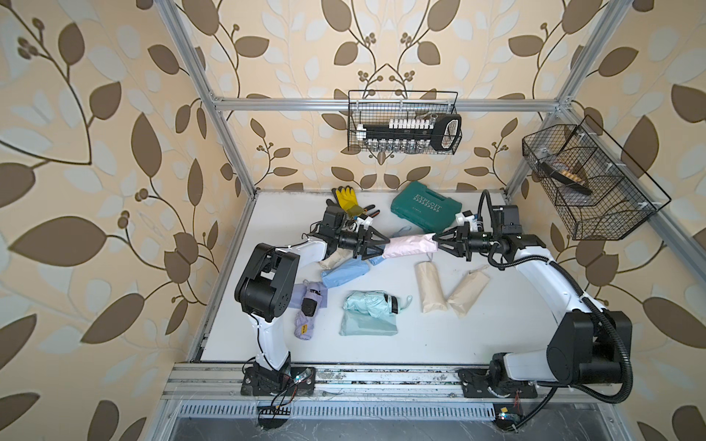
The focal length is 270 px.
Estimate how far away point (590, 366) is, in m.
0.428
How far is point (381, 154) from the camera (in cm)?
111.4
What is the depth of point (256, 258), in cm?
54.1
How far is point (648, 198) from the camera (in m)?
0.628
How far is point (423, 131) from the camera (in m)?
0.862
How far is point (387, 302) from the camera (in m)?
0.852
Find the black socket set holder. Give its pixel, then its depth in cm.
(441, 132), 85.3 cm
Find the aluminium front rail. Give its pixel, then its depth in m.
(180, 381), 0.768 m
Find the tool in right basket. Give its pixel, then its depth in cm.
(564, 177), 75.4 cm
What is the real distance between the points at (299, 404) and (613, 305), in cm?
91.2
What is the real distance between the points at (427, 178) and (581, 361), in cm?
89.4
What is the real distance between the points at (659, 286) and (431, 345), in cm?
57.5
